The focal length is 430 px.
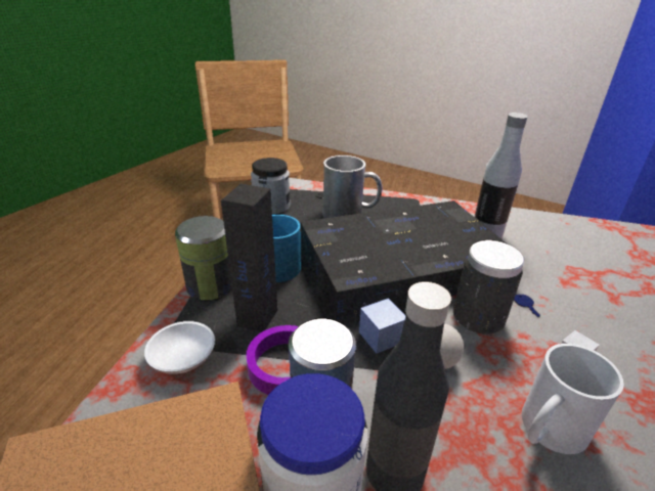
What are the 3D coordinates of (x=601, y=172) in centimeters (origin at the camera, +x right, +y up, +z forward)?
(120.8, 32.3, 187.7)

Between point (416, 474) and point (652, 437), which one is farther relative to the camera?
point (652, 437)

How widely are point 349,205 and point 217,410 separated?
0.514 metres

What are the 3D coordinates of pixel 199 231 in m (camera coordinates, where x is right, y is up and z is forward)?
(-0.182, 0.020, 0.602)

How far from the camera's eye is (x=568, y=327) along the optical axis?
2.012ft

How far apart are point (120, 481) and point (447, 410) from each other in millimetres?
342

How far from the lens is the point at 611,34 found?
2185 mm

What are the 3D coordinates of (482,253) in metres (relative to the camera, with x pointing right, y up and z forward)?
(0.206, -0.010, 0.564)

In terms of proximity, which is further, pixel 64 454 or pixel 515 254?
pixel 515 254

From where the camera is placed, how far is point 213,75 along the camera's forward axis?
198.1 cm

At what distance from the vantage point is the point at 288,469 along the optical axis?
30.4 centimetres

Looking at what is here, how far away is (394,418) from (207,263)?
361 millimetres

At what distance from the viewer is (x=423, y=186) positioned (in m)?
2.866

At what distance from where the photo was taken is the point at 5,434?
4.303 feet

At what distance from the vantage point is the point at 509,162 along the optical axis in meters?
0.719

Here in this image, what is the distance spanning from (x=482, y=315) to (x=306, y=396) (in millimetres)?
327

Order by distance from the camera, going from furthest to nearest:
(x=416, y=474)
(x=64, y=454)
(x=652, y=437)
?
(x=652, y=437), (x=416, y=474), (x=64, y=454)

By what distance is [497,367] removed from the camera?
1.801 ft

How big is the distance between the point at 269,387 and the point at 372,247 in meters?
0.284

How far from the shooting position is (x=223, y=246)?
2.003 feet

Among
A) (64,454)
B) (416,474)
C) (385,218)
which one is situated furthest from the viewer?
(385,218)

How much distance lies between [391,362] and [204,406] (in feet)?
0.580

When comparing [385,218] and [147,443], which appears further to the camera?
[385,218]
